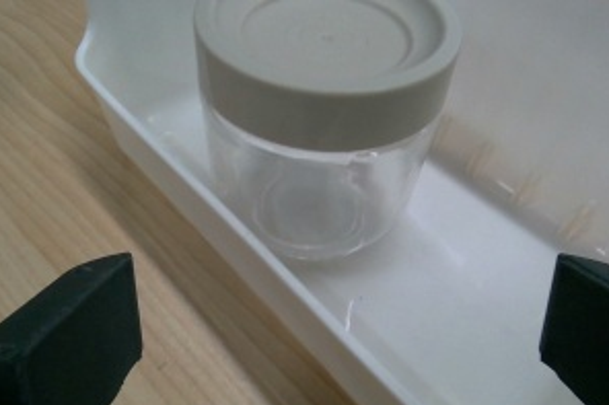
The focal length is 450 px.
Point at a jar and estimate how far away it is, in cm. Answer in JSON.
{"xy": [365, 105], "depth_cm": 11.2}
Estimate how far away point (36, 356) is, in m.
0.061
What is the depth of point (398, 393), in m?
0.106
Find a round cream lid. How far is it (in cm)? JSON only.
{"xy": [313, 95], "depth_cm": 10.9}
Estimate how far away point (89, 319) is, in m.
0.074
